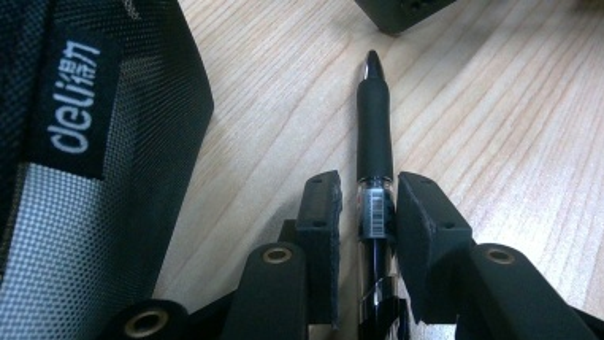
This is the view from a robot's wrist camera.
Query: Toward which side of the frame must the black pouch near (105,97) be moved to get to the slim black pen near (384,313)? Say left or right.
Result: right
Query: Which way, closer to the camera or farther from it, must the black label near (80,75) be carried to arrive at the slim black pen near (384,313)?
Result: farther
Query: The black label near (80,75) is fixed in place; which horizontal direction should the slim black pen near (384,313) be shifted to reach it?
Result: left
